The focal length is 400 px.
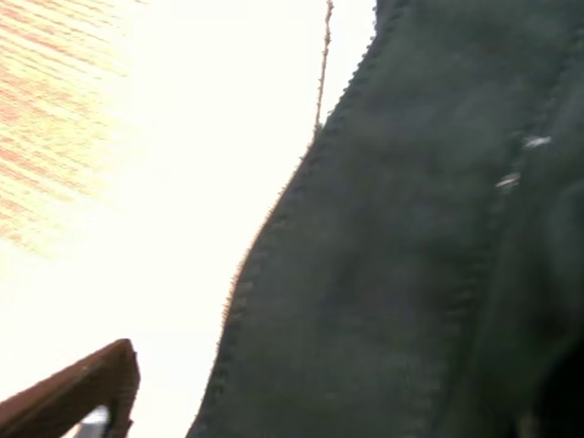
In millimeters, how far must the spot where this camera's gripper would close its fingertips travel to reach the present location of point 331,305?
15

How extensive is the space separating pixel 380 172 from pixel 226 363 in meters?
0.069

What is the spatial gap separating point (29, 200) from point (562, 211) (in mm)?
162

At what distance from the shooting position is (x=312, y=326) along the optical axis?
107 mm

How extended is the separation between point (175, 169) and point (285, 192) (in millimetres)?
35

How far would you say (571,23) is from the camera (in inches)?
3.54

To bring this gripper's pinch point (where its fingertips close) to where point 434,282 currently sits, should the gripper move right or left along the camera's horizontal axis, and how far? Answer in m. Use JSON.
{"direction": "right", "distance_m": 0.029}

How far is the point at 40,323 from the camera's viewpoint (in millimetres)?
142

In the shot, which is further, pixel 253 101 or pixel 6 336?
pixel 6 336

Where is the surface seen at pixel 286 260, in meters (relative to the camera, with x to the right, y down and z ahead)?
(-0.001, 0.012, 0.111)

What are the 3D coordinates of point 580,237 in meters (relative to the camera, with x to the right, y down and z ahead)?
(0.069, 0.005, 0.088)

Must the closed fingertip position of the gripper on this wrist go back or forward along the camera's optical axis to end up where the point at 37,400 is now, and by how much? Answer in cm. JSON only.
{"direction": "back", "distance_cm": 2.7}

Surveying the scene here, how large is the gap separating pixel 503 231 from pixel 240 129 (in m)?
0.076

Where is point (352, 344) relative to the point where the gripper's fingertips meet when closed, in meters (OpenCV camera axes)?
(0.008, -0.001, 0.008)

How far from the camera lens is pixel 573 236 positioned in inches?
3.50

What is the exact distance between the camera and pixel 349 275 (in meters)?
0.105

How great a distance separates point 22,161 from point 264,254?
9.3 cm

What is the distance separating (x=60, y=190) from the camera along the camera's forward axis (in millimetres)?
136

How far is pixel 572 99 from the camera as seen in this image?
3.56 inches

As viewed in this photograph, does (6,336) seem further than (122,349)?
Yes

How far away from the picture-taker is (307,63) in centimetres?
10.7

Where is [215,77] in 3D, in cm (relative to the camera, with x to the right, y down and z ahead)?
(-2.2, -4.1, 11.6)

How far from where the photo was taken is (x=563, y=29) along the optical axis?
3.57 inches

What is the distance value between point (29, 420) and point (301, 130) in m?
0.083
